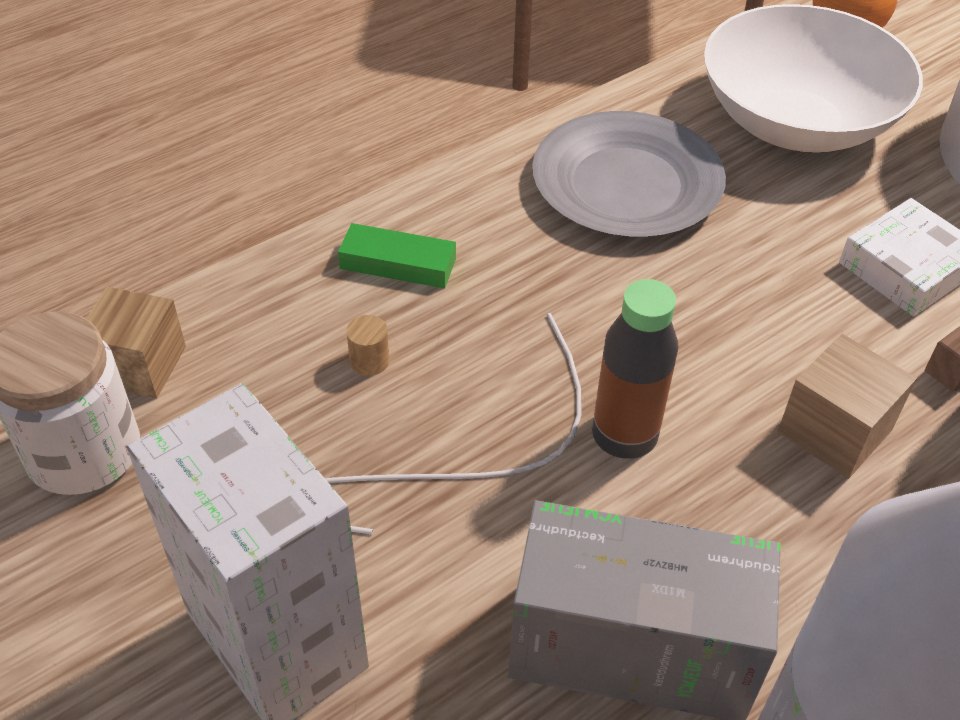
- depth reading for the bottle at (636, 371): 67.9 cm.
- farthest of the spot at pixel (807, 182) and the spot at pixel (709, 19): The spot at pixel (709, 19).
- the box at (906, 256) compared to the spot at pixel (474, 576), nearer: The spot at pixel (474, 576).
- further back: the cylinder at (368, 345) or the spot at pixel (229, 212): The spot at pixel (229, 212).
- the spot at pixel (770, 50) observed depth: 100.6 cm.
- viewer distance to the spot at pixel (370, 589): 68.0 cm.
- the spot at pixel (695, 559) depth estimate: 59.7 cm.
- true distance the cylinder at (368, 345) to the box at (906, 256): 39.6 cm.
